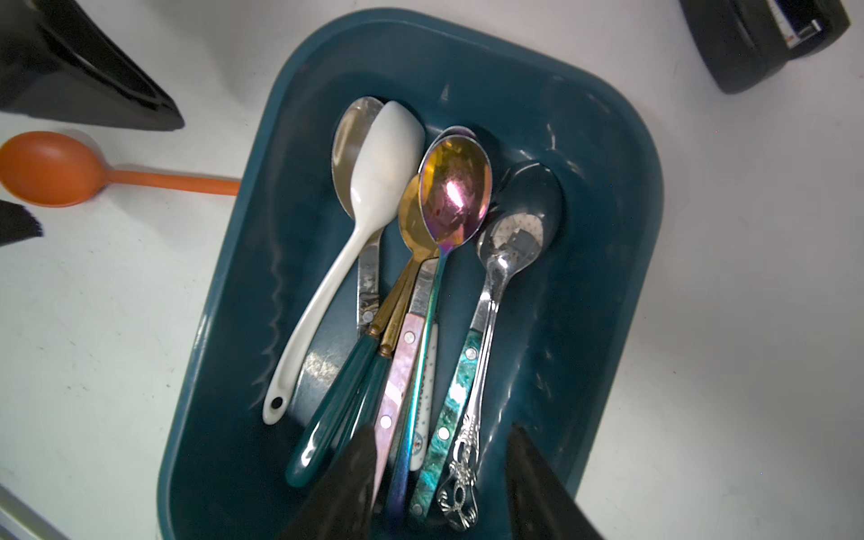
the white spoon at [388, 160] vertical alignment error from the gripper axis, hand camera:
64 mm up
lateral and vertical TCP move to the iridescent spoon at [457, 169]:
12 mm to the right / 61 mm up
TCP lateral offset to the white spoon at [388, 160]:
24 mm to the left
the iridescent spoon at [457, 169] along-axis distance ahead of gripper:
100 mm
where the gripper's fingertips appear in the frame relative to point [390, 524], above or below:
above
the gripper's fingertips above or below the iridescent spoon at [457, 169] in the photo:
below
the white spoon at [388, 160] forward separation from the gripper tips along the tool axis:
102 mm
